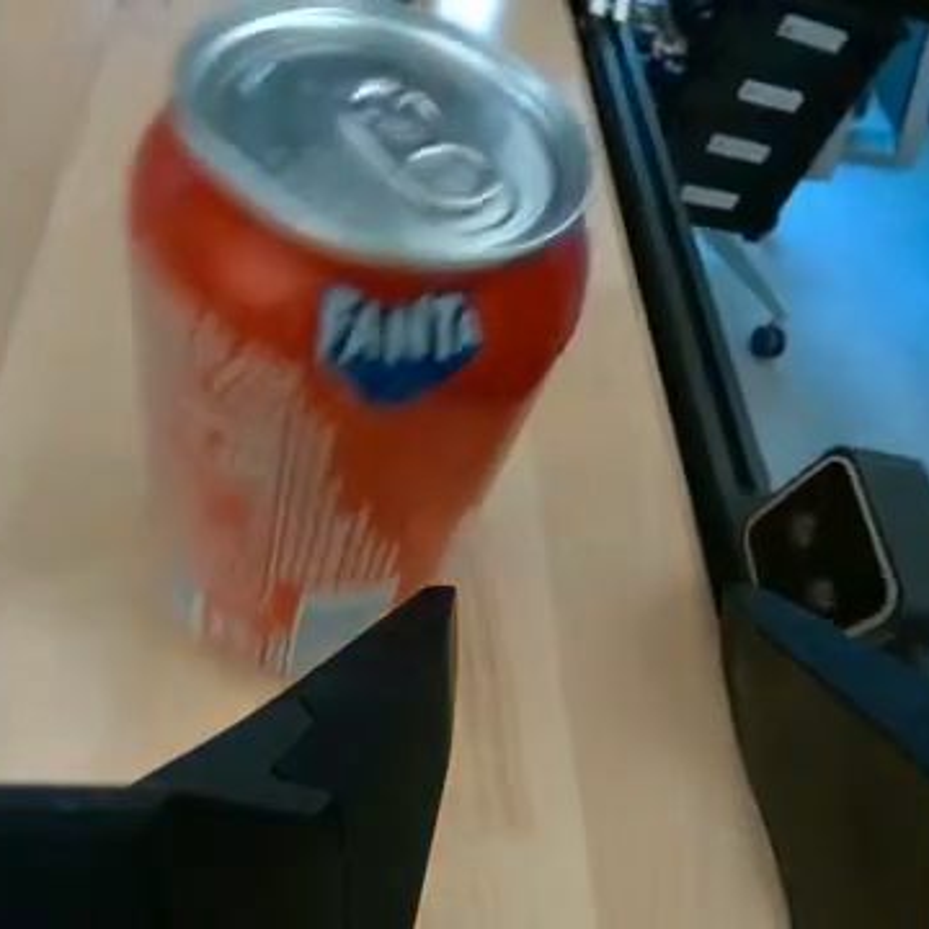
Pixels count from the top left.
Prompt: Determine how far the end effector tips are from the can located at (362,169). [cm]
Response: Approximately 6.3cm

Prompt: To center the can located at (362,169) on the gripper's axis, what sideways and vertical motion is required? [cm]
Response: 2.8cm left / 5.6cm up

